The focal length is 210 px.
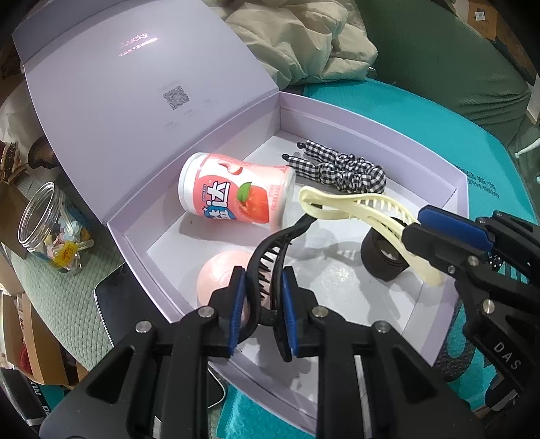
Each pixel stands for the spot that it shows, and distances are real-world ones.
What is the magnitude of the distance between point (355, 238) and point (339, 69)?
35.5cm

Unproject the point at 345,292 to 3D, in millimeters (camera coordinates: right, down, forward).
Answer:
(60, 56, 139)

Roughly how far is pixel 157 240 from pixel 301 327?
15.5 cm

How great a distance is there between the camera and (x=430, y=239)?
0.08 meters

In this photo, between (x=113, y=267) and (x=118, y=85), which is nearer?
(x=118, y=85)

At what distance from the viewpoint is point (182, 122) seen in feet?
0.50

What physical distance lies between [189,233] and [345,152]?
18.3cm

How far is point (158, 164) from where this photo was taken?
0.15m

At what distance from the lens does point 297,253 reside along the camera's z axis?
16.0 centimetres

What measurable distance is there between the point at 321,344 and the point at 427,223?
104mm

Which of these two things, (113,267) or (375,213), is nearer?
(375,213)

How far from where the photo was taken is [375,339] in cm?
5.9

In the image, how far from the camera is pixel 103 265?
16.4 centimetres

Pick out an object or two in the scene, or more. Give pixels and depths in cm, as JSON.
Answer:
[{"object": "pink peach cup", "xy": [236, 192], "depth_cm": 14.0}, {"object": "box lid", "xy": [142, 101], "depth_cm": 13.1}]

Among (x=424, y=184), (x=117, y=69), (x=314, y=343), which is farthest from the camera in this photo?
(x=424, y=184)

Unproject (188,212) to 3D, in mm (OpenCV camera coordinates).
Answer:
(-72, -4, 190)

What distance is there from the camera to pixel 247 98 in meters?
0.18

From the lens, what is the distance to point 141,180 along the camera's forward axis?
0.456 feet
